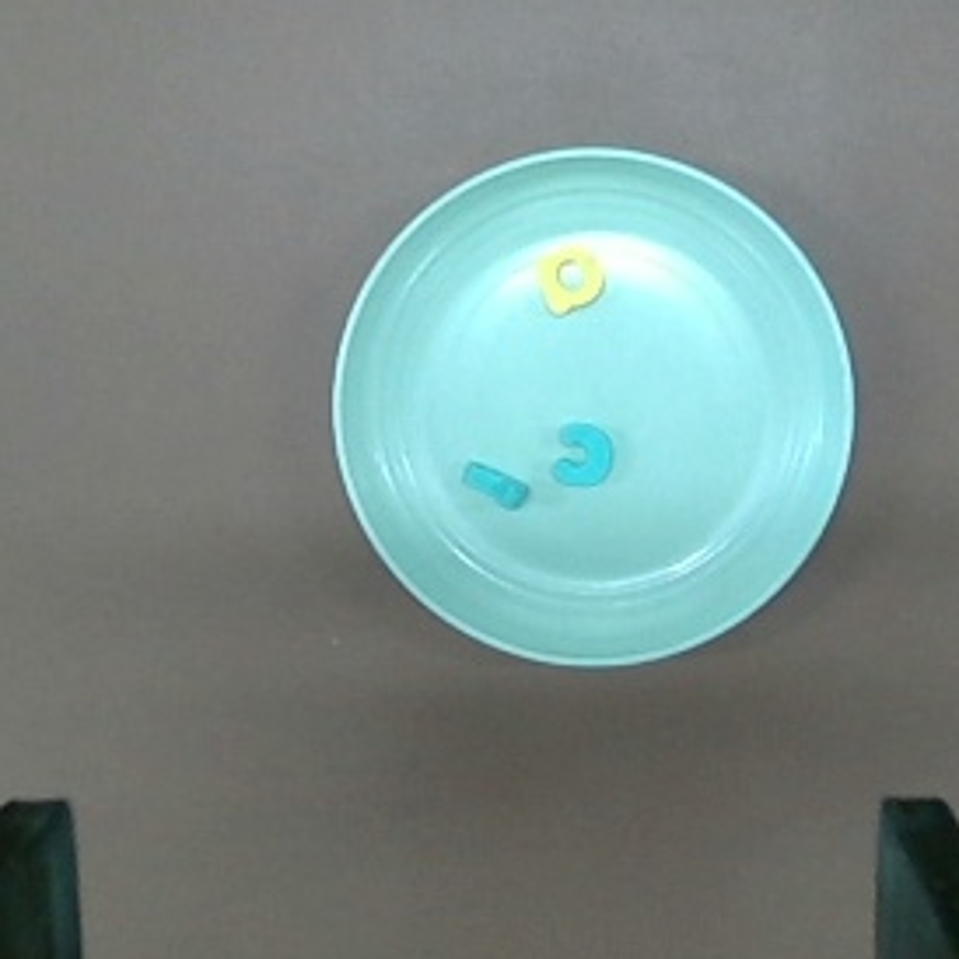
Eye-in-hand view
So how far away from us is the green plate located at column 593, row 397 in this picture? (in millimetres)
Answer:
From the lens, the green plate located at column 593, row 397 is about 535 mm away.
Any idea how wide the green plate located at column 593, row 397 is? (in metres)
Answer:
Side to side, the width of the green plate located at column 593, row 397 is about 0.197 m.
